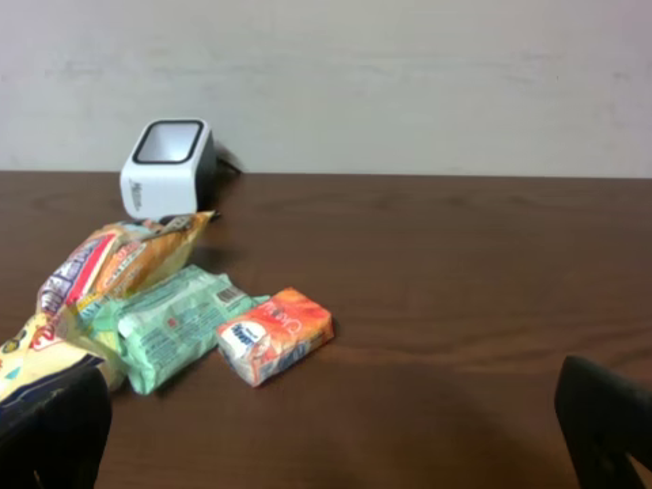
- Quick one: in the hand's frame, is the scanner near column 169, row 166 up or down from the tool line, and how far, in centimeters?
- 5.5 cm down
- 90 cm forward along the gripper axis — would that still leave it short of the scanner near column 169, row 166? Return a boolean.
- False
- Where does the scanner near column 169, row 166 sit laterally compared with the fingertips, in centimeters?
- 17.5 cm to the left
